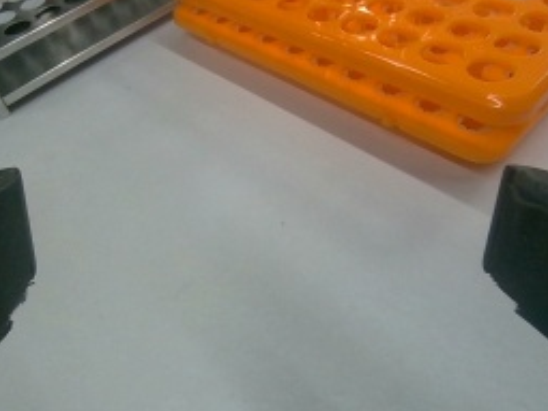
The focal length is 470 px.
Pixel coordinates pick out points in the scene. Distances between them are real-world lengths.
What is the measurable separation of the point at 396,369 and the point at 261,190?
103 millimetres

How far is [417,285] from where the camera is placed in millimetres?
198

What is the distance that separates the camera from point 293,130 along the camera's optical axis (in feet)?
0.87

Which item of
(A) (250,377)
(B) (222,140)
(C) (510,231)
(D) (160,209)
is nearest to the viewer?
(C) (510,231)

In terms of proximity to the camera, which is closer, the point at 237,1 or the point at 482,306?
the point at 482,306

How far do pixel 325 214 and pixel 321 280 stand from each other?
36 mm

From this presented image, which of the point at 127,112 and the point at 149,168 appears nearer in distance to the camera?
the point at 149,168

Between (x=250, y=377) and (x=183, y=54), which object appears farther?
(x=183, y=54)

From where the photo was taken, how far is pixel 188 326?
19.2 cm

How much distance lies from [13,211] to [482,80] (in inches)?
7.90

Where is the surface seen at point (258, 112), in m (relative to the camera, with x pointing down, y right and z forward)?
(-0.055, -0.009, 0.276)

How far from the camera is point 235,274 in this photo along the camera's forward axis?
0.21 meters

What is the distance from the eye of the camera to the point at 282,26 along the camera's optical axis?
0.825 ft

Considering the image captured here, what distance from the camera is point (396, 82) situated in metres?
0.22

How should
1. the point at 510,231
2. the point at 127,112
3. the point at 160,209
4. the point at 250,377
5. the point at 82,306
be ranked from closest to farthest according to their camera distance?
the point at 510,231
the point at 250,377
the point at 82,306
the point at 160,209
the point at 127,112

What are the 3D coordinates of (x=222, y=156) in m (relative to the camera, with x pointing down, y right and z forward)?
(-0.027, -0.029, 0.255)

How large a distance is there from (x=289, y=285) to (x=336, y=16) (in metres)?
0.15

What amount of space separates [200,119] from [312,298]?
0.13 meters

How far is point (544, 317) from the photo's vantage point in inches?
3.21

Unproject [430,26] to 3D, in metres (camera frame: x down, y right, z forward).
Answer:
(-0.089, 0.077, 0.238)

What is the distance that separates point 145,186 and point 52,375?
103 mm

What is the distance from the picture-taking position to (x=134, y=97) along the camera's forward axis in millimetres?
297

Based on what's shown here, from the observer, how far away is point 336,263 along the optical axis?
208 mm
